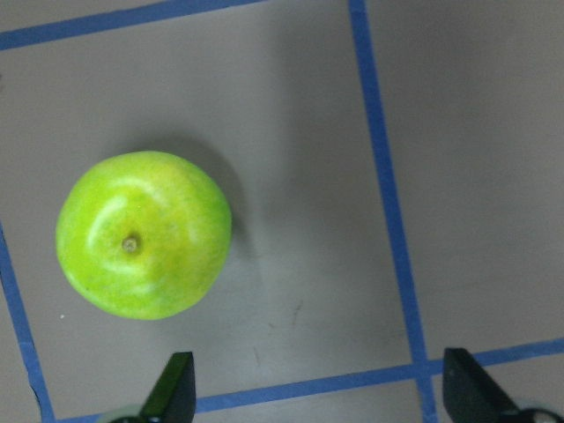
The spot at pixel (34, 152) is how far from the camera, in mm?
231 mm
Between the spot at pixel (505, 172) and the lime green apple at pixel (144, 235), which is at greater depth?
the spot at pixel (505, 172)
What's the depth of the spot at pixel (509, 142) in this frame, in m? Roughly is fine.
0.23 m
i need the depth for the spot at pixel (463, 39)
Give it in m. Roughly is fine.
0.22 m
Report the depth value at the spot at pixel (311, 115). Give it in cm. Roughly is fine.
23 cm
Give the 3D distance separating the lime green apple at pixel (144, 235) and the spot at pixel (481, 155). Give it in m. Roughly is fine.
0.19 m
